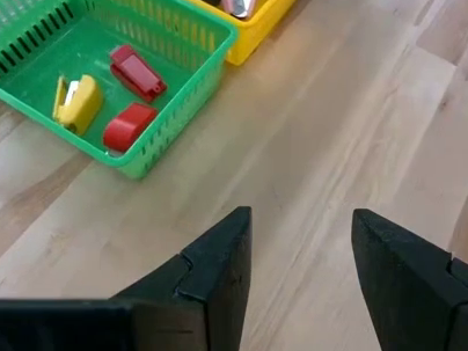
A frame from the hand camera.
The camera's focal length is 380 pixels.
Would a small rightward shift of the gripper, as seen by the wrist camera, take it away from or toward the yellow stapler?
(A) away from (B) toward
(A) away from
Is the right half of the image free of the yellow stapler?
(A) no (B) yes
(B) yes
If the green basket at (34, 28) were slid straight up to the top edge of the photo, would it still be in the right half?
(A) no (B) yes
(A) no
Is the green basket at (34, 28) closer to the image's right edge than to its left edge?
(A) no (B) yes
(A) no
